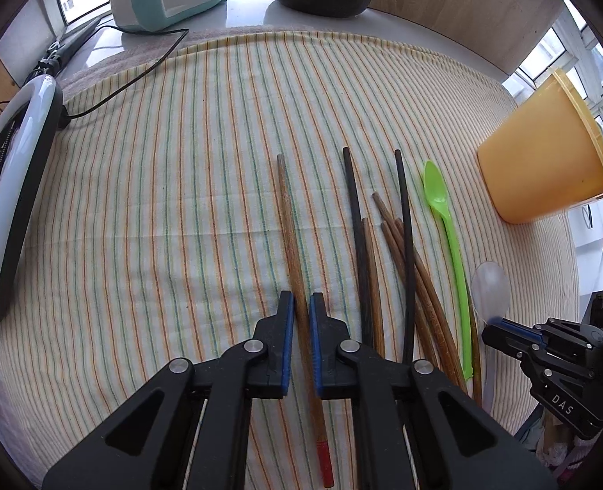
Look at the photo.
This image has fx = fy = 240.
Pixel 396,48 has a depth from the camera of 202 millimetres.
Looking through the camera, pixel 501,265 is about 160 millimetres away.
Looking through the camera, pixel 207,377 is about 65 millimetres away.
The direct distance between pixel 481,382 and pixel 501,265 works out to 103 millimetres.
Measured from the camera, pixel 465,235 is 156 millimetres away.
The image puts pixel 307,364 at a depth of 116 millimetres.
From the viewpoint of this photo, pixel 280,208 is 135 millimetres away.
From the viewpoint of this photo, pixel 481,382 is 126 millimetres away.
